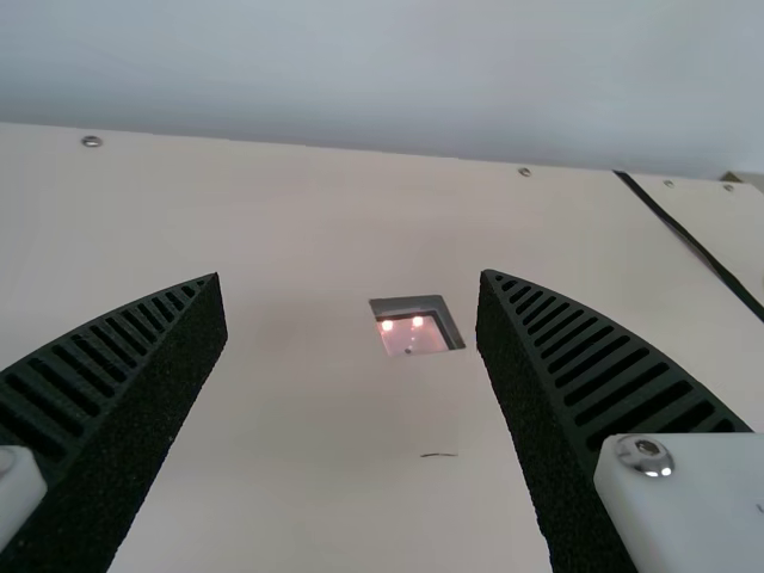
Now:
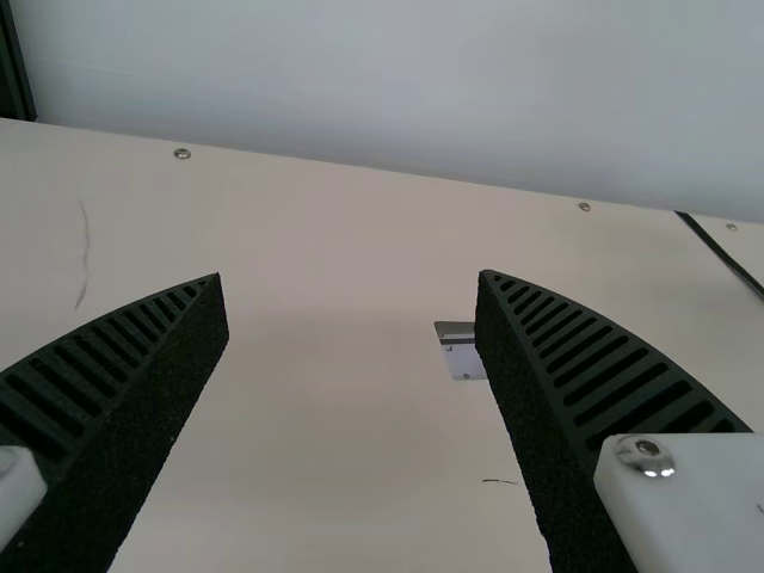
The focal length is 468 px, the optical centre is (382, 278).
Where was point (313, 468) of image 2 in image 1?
[242, 461]
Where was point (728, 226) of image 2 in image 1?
[666, 183]
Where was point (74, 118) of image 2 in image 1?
out of view
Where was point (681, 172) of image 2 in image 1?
[617, 132]
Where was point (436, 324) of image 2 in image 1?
[371, 301]
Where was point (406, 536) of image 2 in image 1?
[342, 520]
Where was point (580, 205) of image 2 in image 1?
[521, 171]
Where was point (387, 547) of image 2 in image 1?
[322, 533]
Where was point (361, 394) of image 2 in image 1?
[293, 380]
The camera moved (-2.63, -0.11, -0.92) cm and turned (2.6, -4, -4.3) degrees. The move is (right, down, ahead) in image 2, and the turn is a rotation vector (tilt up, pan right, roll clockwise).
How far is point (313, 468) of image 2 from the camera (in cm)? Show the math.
Match in image 1: (242, 461)
Lens distortion: small
Without the rotation = (242, 461) rotated by (-2.6, 4, 4.3) degrees = (261, 472)
Shift in x = 261 - 313 = -52 px
Pixels from centre = 261 - 382 = -121 px
Depth = (focal length * move right - pixels from centre * move ahead) / shift = (468 * (-2.63) - (-121) * (-0.92)) / (-52) = (-1230.84 - 111.32) / (-52) = -1342.16 / (-52) = 25.8 cm
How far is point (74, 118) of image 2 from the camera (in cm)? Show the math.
Match in image 1: out of view, so can't triangulate
Depth by eye ≈ 42.7 cm
